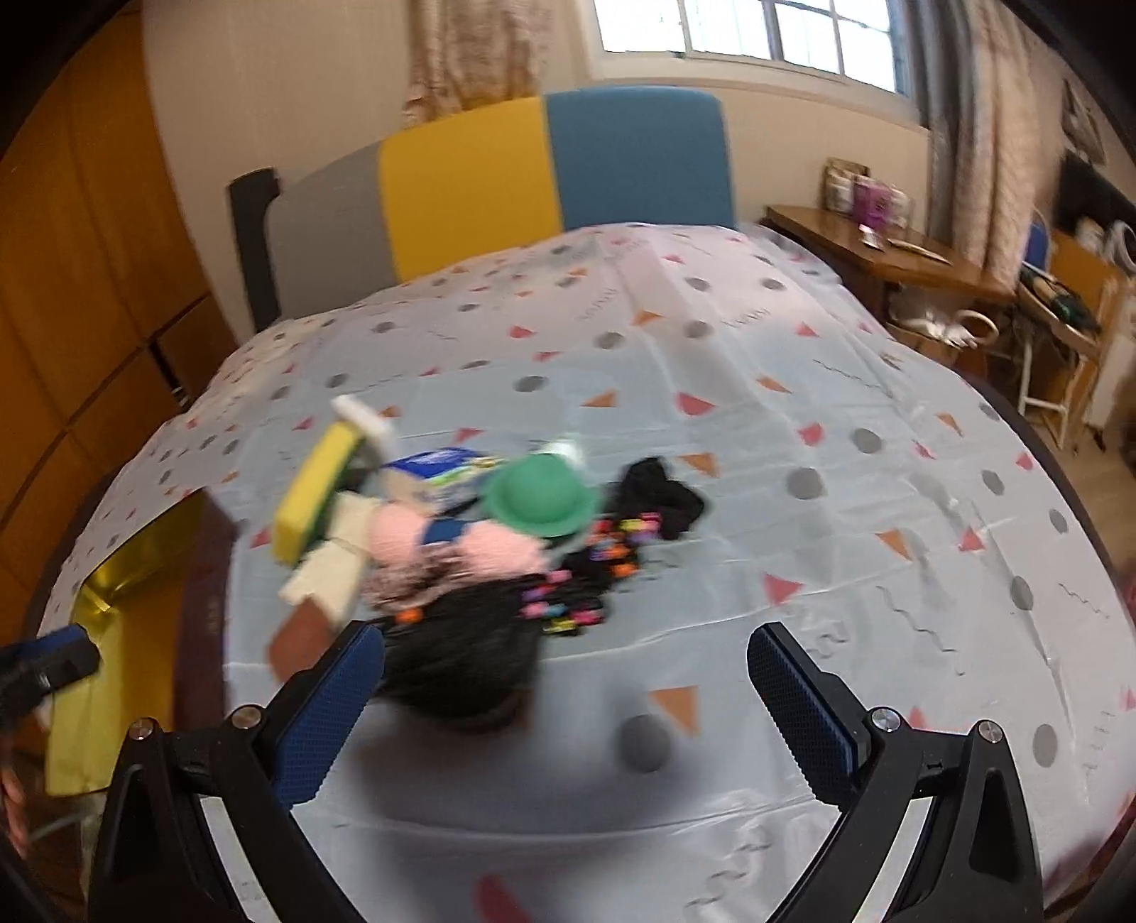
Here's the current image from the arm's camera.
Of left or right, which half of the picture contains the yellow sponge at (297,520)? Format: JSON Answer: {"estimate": "left"}
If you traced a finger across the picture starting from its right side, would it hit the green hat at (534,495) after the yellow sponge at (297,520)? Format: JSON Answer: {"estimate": "no"}
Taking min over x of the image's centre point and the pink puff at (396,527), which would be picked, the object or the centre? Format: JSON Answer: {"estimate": "the object"}
